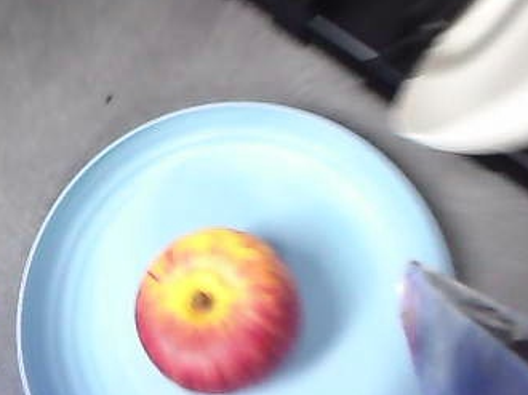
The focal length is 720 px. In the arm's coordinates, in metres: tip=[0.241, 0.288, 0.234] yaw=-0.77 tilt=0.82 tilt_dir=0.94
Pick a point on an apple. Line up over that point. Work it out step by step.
Apple: pixel (215, 309)
Going straight down, the gripper lands at: (253, 388)
Gap right in the picture ~ -0.013 m
Gap up in the picture ~ 0.026 m
Picture right, in the arm's axes = (cos(yaw), sin(yaw)) = (cos(-0.77), sin(-0.77)) = (0.718, -0.696)
Picture up, in the arm's axes = (-sin(yaw), cos(yaw)) = (0.696, 0.718)
Move = gap right * picture right + gap up * picture up = -0.013 * (0.718, -0.696) + 0.026 * (0.696, 0.718) = (0.009, 0.028) m
New position = tip + move = (0.241, 0.288) + (0.009, 0.028) = (0.250, 0.316) m
Length of the move = sqrt(0.009**2 + 0.028**2) = 0.029 m
Already lined up (within 0.02 m)? 0.029 >= 0.02, so no
